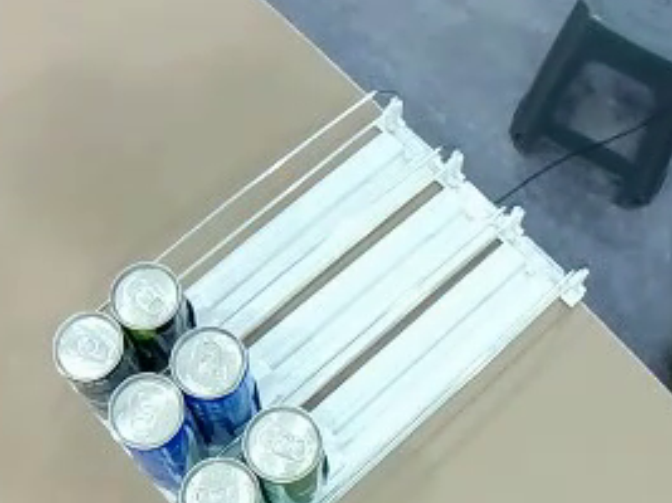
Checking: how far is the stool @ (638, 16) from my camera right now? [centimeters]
151.1 centimeters.

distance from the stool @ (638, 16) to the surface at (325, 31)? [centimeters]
73.5 centimeters.

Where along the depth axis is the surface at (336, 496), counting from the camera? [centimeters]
69.2 centimeters.

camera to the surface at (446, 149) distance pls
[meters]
1.880 meters.

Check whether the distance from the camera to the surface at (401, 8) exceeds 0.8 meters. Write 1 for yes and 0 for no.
1

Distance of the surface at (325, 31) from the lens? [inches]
78.4 inches.

